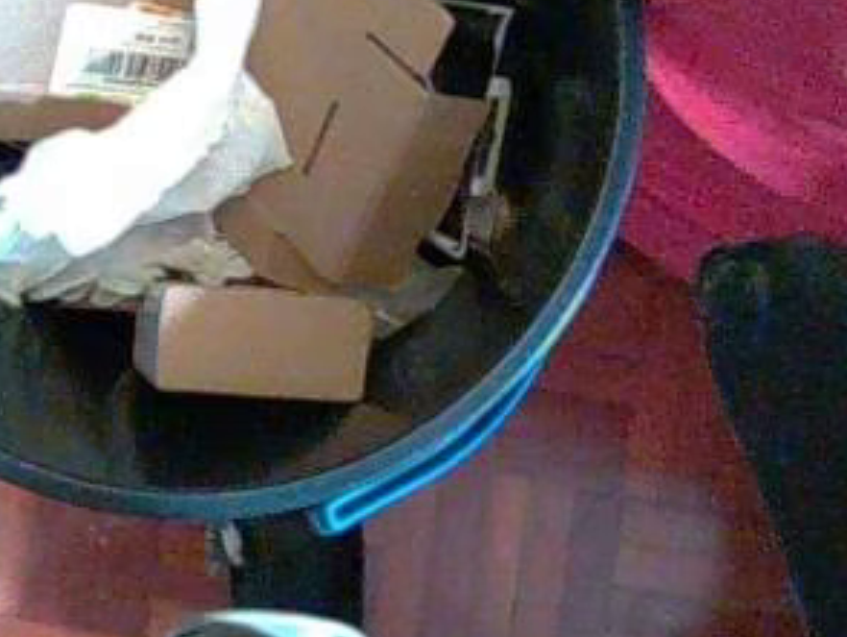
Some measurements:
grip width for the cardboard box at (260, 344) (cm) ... 3.8
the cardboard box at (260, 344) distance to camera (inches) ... 16.2
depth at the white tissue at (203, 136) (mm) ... 436
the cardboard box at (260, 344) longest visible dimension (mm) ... 83
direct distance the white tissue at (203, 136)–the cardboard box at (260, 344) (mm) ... 82
